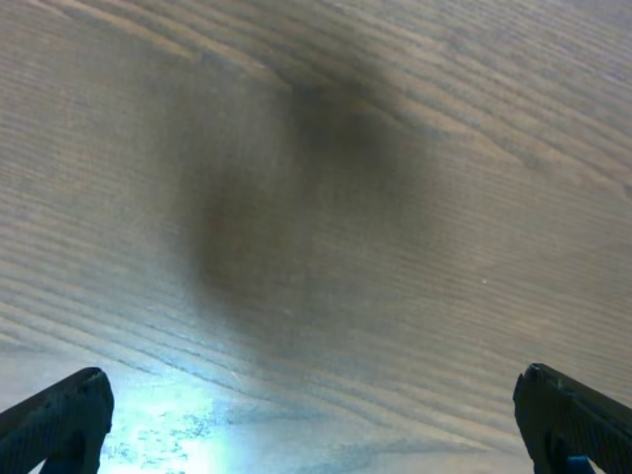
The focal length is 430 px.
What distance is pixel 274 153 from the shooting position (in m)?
0.256

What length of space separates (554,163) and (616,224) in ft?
0.200

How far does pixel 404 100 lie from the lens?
0.277 meters

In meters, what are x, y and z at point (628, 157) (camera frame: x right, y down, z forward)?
(0.224, -0.057, 0.304)

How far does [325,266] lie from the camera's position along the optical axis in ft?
0.827

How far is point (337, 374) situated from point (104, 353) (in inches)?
4.98

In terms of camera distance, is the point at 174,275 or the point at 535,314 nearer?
the point at 174,275

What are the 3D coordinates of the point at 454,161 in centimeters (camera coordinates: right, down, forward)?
(9.0, -4.9, 27.8)

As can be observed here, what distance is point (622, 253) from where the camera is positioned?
11.49 inches

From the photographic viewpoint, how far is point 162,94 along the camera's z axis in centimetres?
24.9

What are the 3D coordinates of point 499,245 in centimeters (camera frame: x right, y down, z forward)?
(11.8, 0.6, 27.5)

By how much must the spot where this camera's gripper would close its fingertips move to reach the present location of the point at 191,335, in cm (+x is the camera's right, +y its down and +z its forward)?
(-6.7, 2.0, 13.7)

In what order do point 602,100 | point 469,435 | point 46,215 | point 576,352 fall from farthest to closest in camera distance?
point 602,100
point 576,352
point 469,435
point 46,215

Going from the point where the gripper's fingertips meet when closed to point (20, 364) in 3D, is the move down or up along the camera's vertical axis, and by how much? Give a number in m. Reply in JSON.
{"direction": "down", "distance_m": 0.031}

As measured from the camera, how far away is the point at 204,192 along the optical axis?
0.245 m

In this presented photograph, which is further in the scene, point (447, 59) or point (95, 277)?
point (447, 59)

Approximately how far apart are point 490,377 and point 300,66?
8.87 inches

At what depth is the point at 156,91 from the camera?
0.248 m

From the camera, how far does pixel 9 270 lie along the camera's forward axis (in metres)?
0.220

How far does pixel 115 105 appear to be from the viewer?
243 millimetres

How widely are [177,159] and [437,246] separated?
16.5 centimetres

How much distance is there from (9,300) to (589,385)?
34.4 cm

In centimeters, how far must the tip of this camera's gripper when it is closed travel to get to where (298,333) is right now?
15.0

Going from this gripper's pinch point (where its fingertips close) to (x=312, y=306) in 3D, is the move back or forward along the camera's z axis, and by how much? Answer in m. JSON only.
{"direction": "forward", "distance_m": 0.152}

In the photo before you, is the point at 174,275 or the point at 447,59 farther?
the point at 447,59

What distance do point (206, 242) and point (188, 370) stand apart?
70mm

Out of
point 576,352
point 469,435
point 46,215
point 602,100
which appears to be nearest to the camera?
point 46,215
